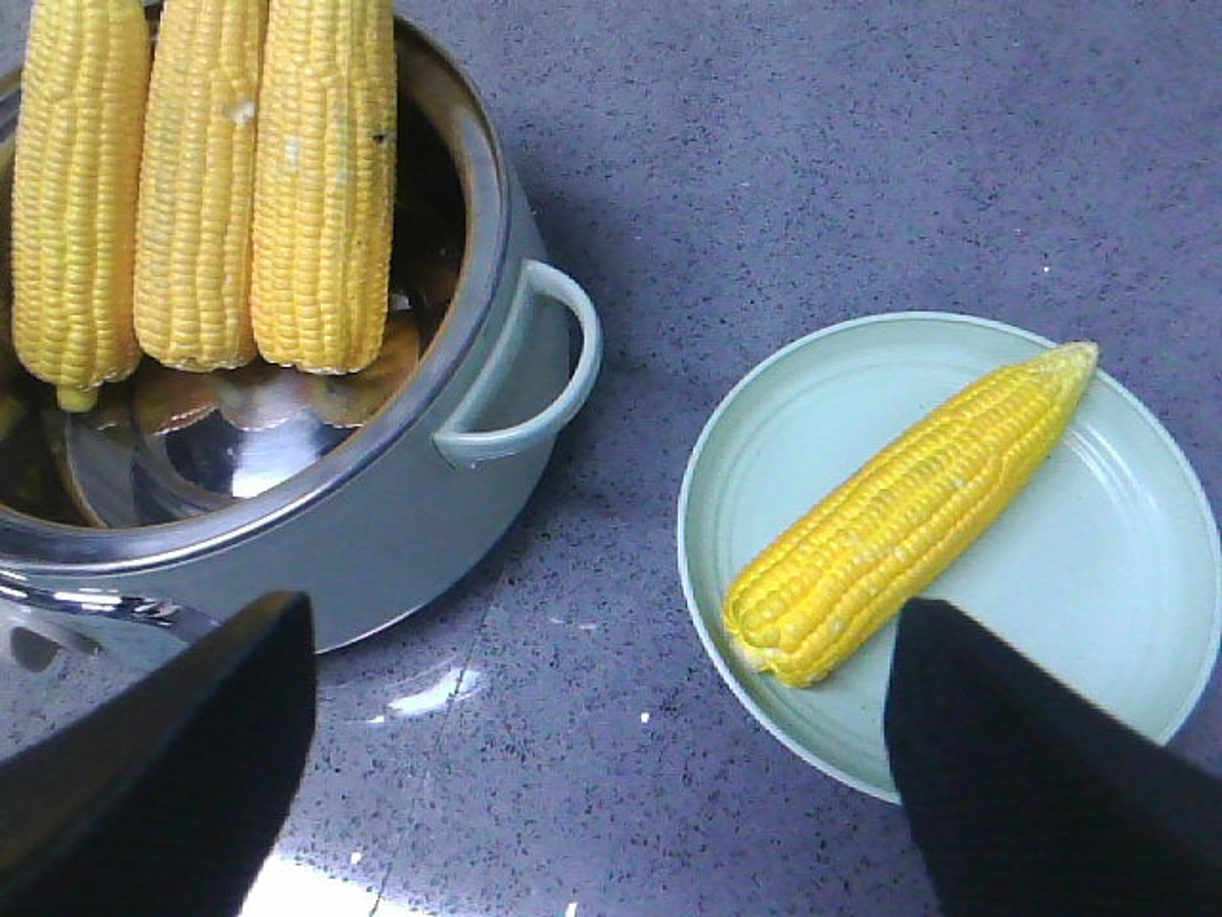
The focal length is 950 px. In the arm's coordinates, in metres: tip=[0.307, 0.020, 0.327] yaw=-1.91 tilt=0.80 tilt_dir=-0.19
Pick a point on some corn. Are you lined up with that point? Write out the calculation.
Corn: at (892, 526)
Where the gripper would land, going straight down: (696, 793)
Offset right in the picture ~ 0.074 m
Offset up in the picture ~ 0.087 m
Picture right, in the arm's axes = (cos(yaw), sin(yaw)) = (cos(-1.91), sin(-1.91)) = (-0.333, -0.943)
Picture up, in the arm's axes = (-sin(yaw), cos(yaw)) = (0.943, -0.333)
Move = offset right * picture right + offset up * picture up = 0.074 * (-0.333, -0.943) + 0.087 * (0.943, -0.333) = (0.057, -0.099) m
New position = tip + move = (0.307, 0.020) + (0.057, -0.099) = (0.364, -0.079) m
Length of the move = sqrt(0.057**2 + (-0.099)**2) = 0.114 m
Lined up (within 0.02 m)? 0.114 >= 0.02, so no
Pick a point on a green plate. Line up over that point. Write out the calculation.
Green plate: at (1096, 574)
Where the gripper would land, going straight down: (696, 793)
Offset right in the picture ~ 0.155 m
Offset up in the picture ~ 0.080 m
Picture right, in the arm's axes = (cos(yaw), sin(yaw)) = (cos(-1.91), sin(-1.91)) = (-0.333, -0.943)
Picture up, in the arm's axes = (-sin(yaw), cos(yaw)) = (0.943, -0.333)
Move = offset right * picture right + offset up * picture up = 0.155 * (-0.333, -0.943) + 0.080 * (0.943, -0.333) = (0.024, -0.173) m
New position = tip + move = (0.307, 0.020) + (0.024, -0.173) = (0.331, -0.153) m
Length of the move = sqrt(0.024**2 + (-0.173)**2) = 0.175 m
Lined up before moving (within 0.02 m)? 0.175 >= 0.02, so no
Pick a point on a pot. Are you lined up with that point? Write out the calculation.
Pot: at (210, 491)
Where the gripper would land, going straight down: (696, 793)
Offset right in the picture ~ -0.198 m
Offset up in the picture ~ 0.115 m
Picture right, in the arm's axes = (cos(yaw), sin(yaw)) = (cos(-1.91), sin(-1.91)) = (-0.333, -0.943)
Picture up, in the arm's axes = (-sin(yaw), cos(yaw)) = (0.943, -0.333)
Move = offset right * picture right + offset up * picture up = -0.198 * (-0.333, -0.943) + 0.115 * (0.943, -0.333) = (0.174, 0.148) m
New position = tip + move = (0.307, 0.020) + (0.174, 0.148) = (0.481, 0.168) m
Length of the move = sqrt(0.174**2 + 0.148**2) = 0.228 m
Lined up (within 0.02 m)? 0.228 >= 0.02, so no
